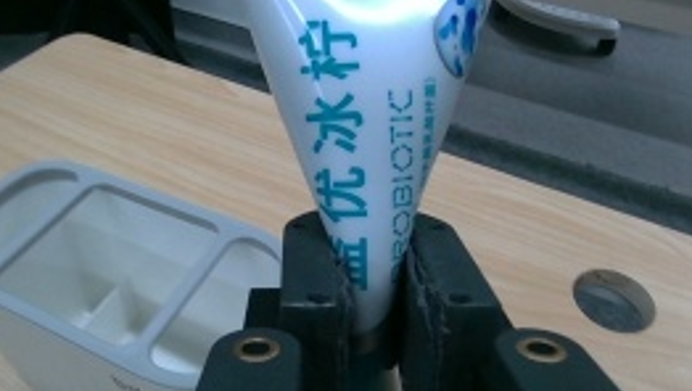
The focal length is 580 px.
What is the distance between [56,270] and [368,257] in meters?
0.219

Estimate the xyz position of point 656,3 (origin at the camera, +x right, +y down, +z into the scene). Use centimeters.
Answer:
(62.1, -38.3, 120.2)

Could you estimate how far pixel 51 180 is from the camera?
269 millimetres

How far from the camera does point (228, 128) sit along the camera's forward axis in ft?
1.568

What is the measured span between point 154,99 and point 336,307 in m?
0.470

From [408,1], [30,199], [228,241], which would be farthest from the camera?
[30,199]

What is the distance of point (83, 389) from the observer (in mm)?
236

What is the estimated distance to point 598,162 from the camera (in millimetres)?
1407

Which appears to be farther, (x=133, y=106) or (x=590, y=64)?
(x=590, y=64)

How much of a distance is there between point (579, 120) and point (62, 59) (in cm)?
131.8

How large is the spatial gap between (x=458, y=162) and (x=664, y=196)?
42.26 inches

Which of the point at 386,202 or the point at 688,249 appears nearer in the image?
the point at 386,202

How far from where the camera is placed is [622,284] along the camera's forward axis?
38.0cm

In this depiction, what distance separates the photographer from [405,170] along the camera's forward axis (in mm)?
82

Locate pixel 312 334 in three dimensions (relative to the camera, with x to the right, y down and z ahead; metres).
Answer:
(-0.004, 0.018, 0.075)

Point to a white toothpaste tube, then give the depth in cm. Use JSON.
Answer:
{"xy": [363, 77], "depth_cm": 7.5}

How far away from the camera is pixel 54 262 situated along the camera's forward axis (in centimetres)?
25.2

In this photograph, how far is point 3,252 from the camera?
0.227 meters
